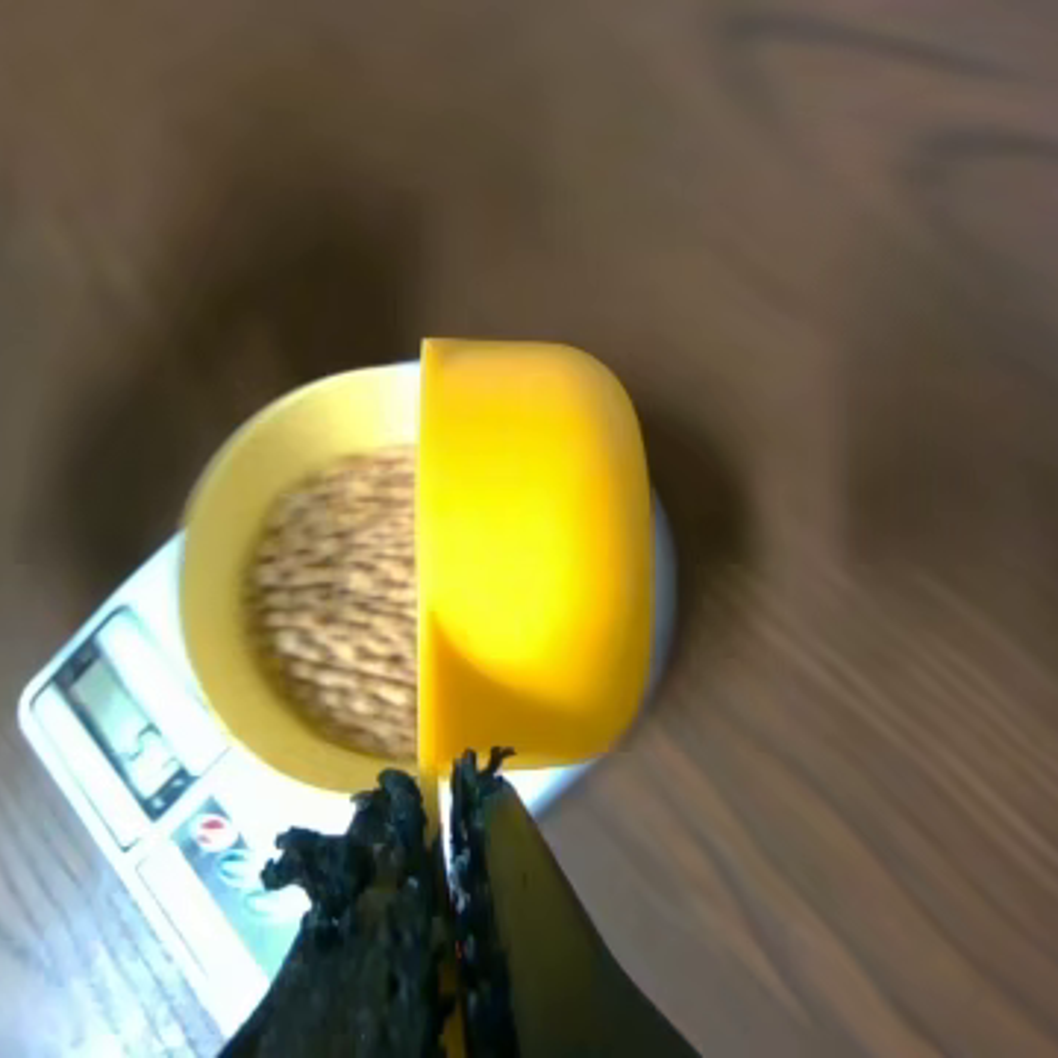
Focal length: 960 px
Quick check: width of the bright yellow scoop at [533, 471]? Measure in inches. Approx. 1.2 in.
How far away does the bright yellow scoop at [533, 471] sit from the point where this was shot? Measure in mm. Approx. 124 mm.
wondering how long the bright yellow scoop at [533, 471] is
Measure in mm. Approx. 58 mm.
